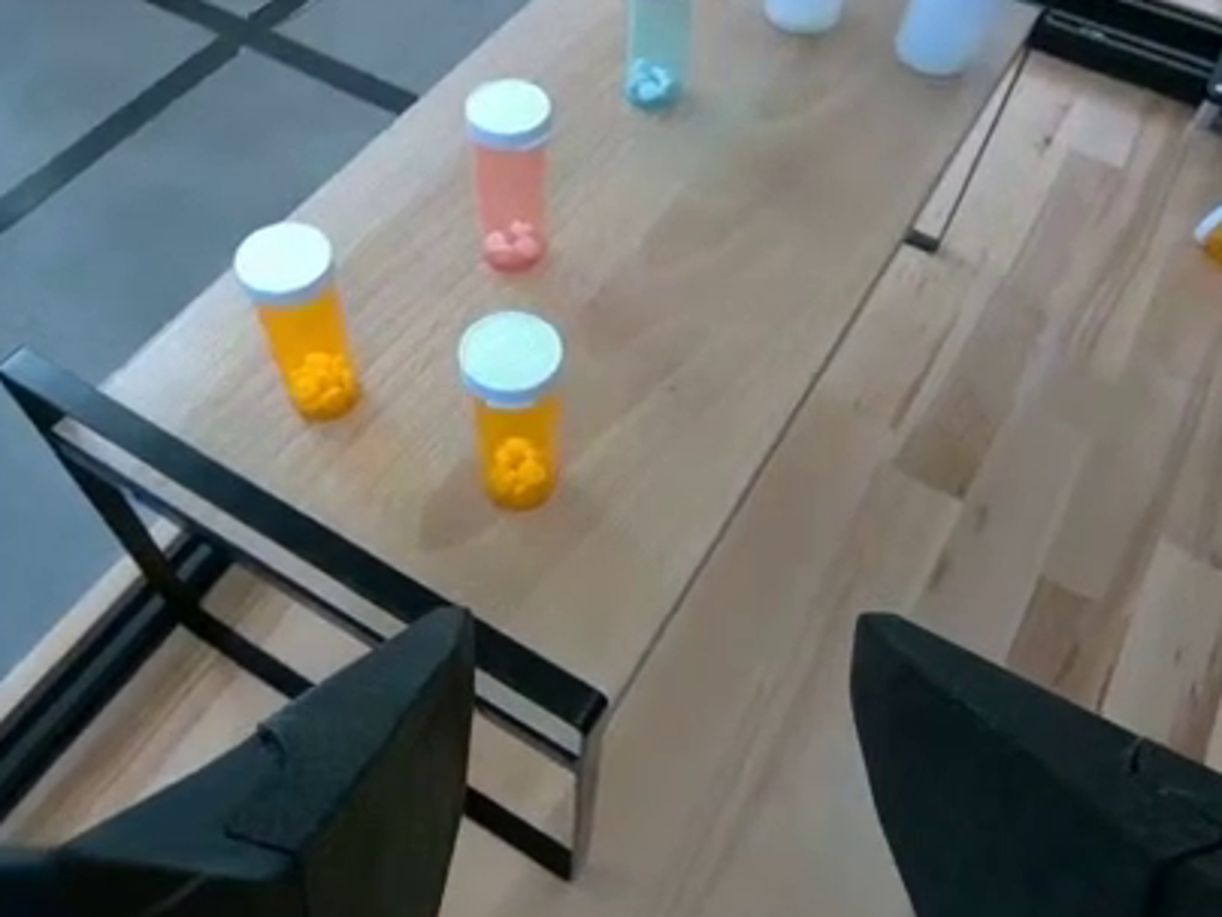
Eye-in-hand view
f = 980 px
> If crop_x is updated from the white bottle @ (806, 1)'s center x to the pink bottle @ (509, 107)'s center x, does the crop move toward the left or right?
Left
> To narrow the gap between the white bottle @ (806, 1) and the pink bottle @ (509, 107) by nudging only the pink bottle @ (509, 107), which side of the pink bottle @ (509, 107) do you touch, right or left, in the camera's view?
Left
